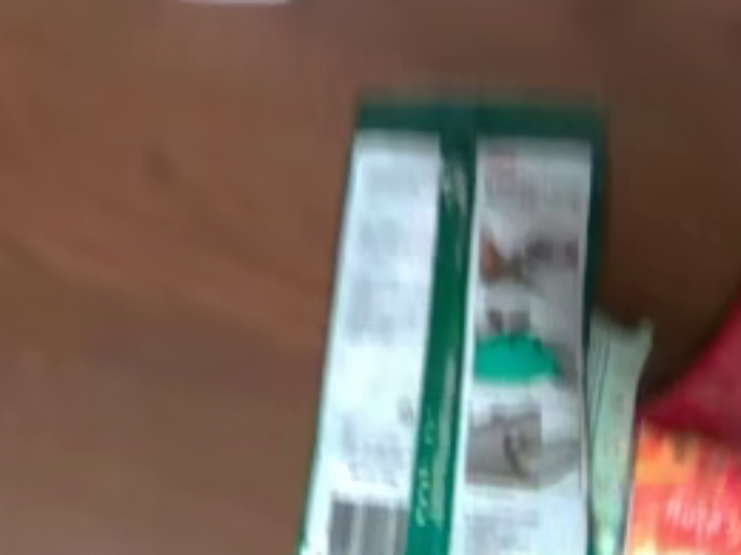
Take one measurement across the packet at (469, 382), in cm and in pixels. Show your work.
True span ≈ 12.6 cm
Endpoints: (325, 363), (583, 397)
Span in pixels = √((583 − 325)² + (397 − 363)²) = 260 px
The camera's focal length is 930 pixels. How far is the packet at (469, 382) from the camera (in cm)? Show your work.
Distance from the camera = focal length × true span / span in pixels = 930 × 12.6 / 260 = 45.1 cm
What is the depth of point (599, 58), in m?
0.57
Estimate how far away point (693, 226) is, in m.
0.52
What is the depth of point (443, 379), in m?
0.46
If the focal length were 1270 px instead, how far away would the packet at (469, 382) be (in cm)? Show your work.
Distance from the camera = focal length × true span / span in pixels = 1270 × 12.6 / 260 = 61.5 cm
